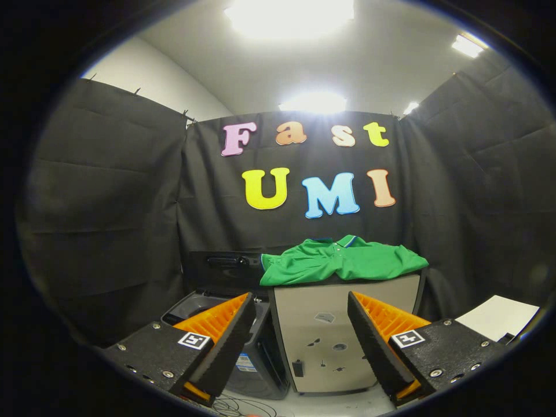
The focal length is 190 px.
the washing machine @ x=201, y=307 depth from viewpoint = 642 millimetres.
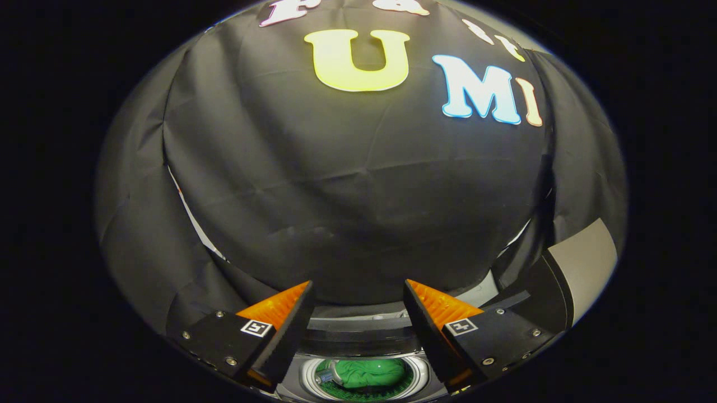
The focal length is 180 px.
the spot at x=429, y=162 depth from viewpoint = 538 millimetres.
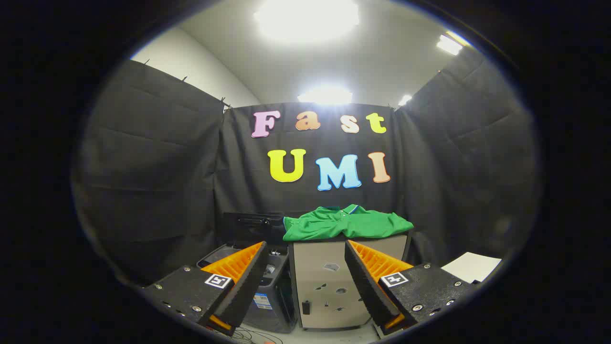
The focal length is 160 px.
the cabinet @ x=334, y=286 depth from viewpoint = 355 millimetres.
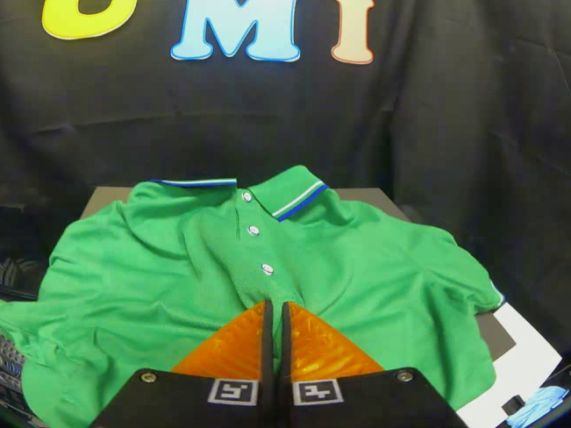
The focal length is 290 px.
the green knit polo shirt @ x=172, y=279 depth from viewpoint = 199 millimetres.
